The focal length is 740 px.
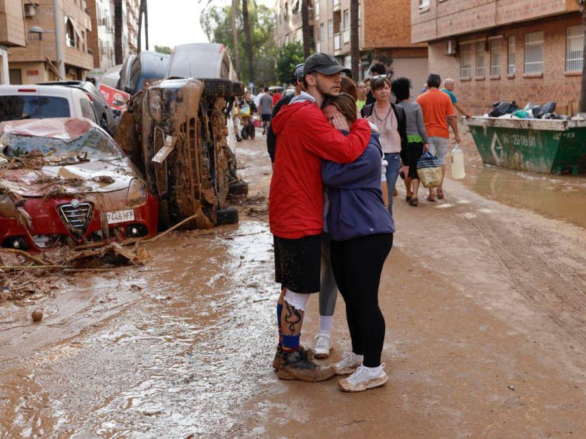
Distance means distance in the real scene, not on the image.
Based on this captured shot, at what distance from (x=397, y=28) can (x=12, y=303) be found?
36791 millimetres

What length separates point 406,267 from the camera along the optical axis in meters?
7.13

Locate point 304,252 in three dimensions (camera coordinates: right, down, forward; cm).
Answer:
(6, 18, 416)

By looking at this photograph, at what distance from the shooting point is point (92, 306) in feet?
20.2

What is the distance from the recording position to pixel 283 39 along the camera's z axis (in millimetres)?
77938

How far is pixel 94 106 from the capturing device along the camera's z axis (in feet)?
42.0

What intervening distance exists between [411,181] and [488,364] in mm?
6408

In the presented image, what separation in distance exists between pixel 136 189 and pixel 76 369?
12.7 feet

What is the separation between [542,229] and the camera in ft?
28.8

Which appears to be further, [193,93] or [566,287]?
[193,93]

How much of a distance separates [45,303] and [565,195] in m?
8.09

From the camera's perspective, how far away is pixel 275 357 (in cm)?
457

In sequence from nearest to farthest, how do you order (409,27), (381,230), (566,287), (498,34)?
1. (381,230)
2. (566,287)
3. (498,34)
4. (409,27)

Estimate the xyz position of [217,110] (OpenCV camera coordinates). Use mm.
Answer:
(-964, -1390, 9375)

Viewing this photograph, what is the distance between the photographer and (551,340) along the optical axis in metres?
4.95

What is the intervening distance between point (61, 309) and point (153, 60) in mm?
15375

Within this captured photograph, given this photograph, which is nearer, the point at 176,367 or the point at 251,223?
the point at 176,367

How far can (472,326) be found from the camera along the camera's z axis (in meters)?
5.28

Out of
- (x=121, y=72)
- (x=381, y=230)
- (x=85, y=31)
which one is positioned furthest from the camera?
(x=85, y=31)

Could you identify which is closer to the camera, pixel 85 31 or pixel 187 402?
pixel 187 402

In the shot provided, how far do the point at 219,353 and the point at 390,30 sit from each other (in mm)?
37616

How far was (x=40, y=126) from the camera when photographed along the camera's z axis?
9250 mm

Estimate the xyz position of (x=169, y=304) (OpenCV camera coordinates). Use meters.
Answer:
(-1.04, 0.71, 6.21)
